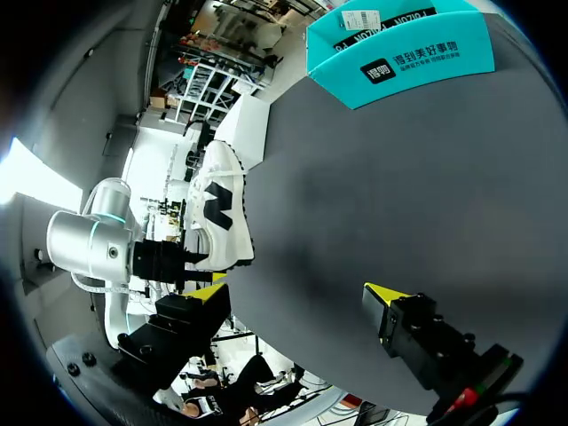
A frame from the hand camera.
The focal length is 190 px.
The surface at (x=209, y=186) is at a depth of 34.0 centimeters.
From the viewpoint of this photo, the sneaker near (x=221, y=214) is 33.6 centimeters away.
From the camera, the surface at (x=408, y=153) is more distant than the surface at (x=390, y=305) by 21.5 centimeters.
The surface at (x=402, y=346) appears at a camera distance of 5.1 centimeters.
